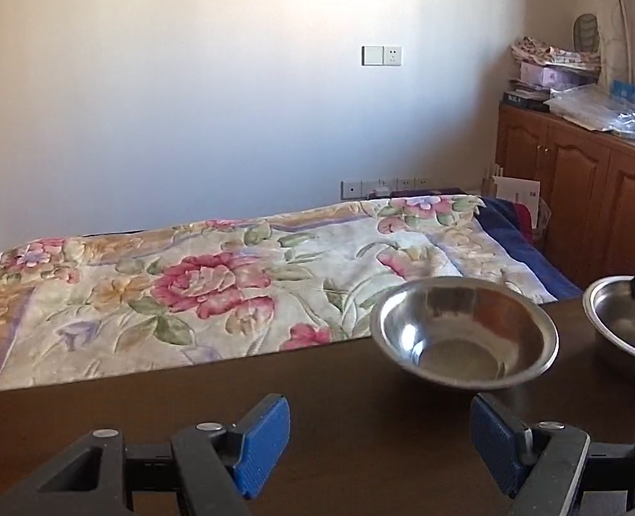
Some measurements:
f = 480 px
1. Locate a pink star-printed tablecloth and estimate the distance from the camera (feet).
No pink star-printed tablecloth visible.
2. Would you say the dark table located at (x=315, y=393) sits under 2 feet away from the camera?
Yes.
